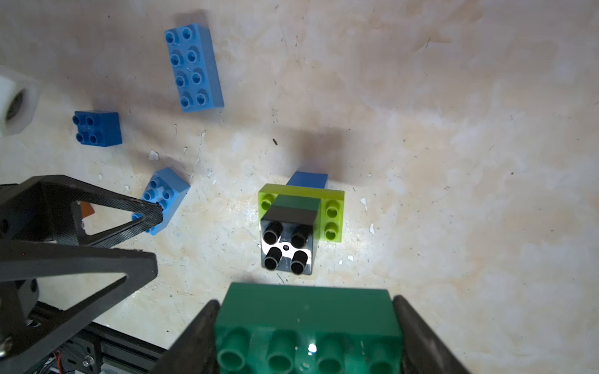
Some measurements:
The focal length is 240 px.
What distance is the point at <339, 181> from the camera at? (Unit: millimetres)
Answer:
225 mm, roughly.
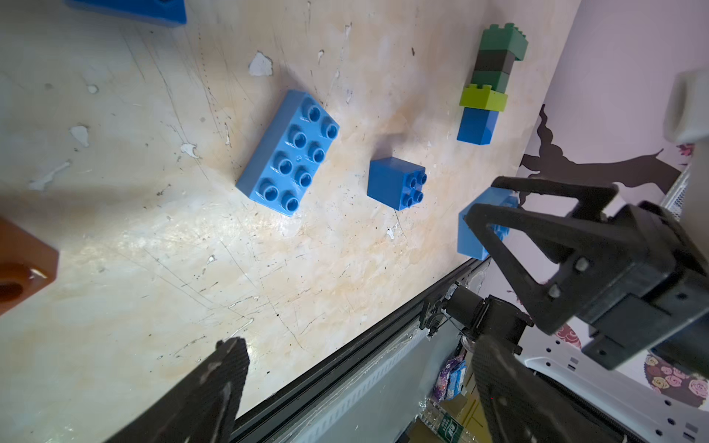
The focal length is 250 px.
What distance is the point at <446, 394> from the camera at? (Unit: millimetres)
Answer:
819 mm, roughly.
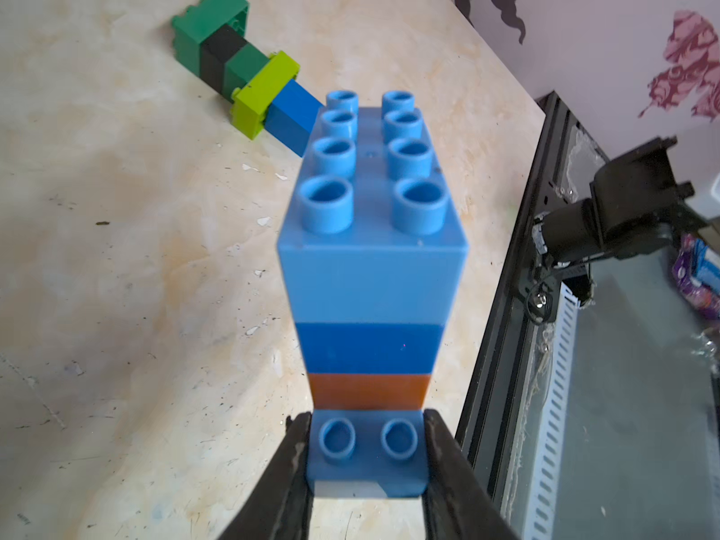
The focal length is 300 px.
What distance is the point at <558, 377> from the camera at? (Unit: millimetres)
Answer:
345 mm, roughly.
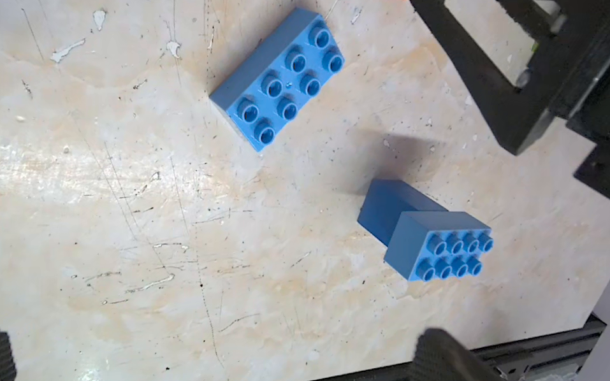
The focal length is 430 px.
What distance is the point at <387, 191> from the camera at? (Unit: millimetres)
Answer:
305 mm, roughly.
